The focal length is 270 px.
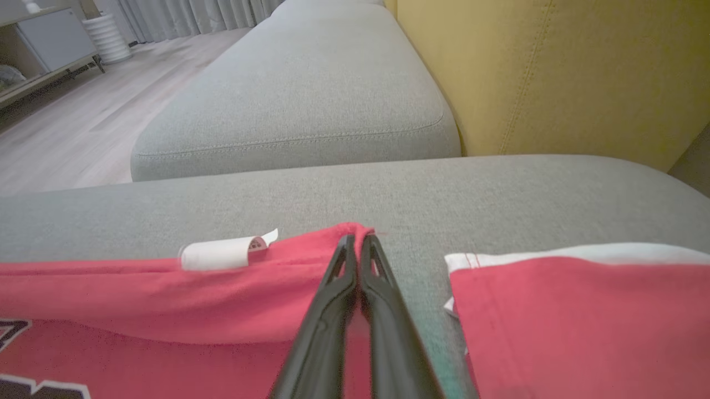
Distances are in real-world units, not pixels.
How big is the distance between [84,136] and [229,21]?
2.290 metres

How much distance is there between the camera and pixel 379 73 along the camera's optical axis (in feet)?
1.622

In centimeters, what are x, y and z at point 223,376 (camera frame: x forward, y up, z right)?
(12.7, -7.3, -6.2)

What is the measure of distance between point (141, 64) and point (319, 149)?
9.371 feet

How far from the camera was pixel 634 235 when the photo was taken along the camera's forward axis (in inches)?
7.29

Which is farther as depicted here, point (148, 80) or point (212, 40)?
point (212, 40)

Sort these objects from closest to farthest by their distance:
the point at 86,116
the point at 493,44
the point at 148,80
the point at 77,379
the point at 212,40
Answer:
1. the point at 77,379
2. the point at 493,44
3. the point at 86,116
4. the point at 148,80
5. the point at 212,40

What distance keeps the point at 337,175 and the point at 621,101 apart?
34.1cm

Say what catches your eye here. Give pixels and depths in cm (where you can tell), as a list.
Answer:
- white ribbed pot [108,39]: 228.7 cm
- label [222,253]
- low cabinet [39,44]

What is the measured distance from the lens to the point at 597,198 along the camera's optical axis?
22.1 cm

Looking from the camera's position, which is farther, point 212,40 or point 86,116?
point 212,40

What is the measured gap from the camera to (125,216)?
240 mm

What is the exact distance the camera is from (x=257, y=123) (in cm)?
41.5

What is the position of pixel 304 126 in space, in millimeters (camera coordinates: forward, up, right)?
(404, 142, -75)

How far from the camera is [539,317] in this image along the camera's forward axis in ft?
0.378

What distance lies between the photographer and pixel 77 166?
1.111 metres

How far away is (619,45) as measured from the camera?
262 millimetres

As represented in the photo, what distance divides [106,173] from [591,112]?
1.450m
